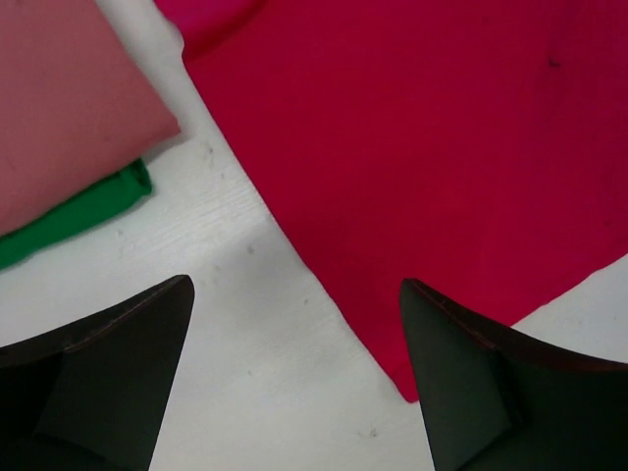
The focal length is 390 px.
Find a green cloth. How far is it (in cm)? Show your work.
Position in the image: (110, 196)
Edge pixels: (64, 202), (80, 232)
Size in the image = sqrt((80 - 64)**2 + (232 - 202)**2) = 34 px
True size ~ 2.4 cm
Distance = focal length * true size / size in the image = 390 * 2.4 / 34 = 27.5 cm
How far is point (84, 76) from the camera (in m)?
0.246
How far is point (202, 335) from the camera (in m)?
0.310
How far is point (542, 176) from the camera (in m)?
0.329
